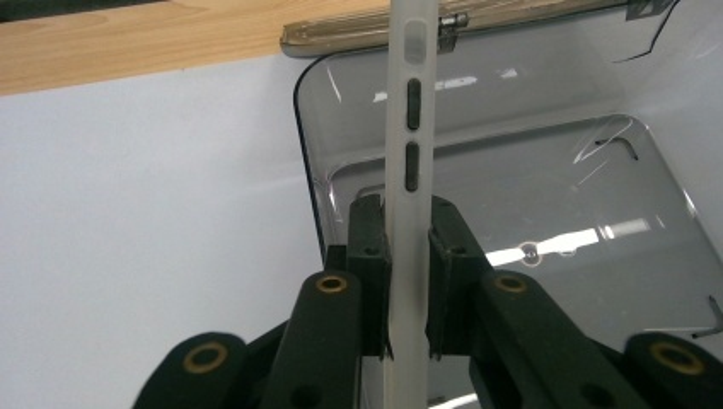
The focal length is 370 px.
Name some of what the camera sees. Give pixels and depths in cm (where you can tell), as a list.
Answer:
- frosted white case (410, 128): 8.9 cm
- smoky clear plastic box (548, 171)

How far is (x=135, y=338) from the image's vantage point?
206 mm

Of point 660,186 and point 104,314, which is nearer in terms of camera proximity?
point 104,314

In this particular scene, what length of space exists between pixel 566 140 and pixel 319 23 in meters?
0.210

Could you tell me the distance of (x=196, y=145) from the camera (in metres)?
0.248

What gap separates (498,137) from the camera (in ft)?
0.815

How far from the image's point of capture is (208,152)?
0.246 m

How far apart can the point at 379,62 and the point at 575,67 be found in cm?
11.8

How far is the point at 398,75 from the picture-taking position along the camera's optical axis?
88 mm

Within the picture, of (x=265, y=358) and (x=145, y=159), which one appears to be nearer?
(x=265, y=358)

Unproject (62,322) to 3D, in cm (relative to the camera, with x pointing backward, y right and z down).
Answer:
(-20.8, -17.0, 6.7)

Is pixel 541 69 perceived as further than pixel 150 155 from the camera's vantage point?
No

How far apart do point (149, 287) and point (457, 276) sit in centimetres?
20.3

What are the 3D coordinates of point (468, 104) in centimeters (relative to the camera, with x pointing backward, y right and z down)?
(-21.8, 6.2, -5.9)

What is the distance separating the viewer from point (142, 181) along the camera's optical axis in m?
0.239

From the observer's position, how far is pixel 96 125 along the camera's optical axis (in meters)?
0.253

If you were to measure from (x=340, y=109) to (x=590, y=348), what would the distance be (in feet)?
0.506

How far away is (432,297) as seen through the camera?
0.280ft
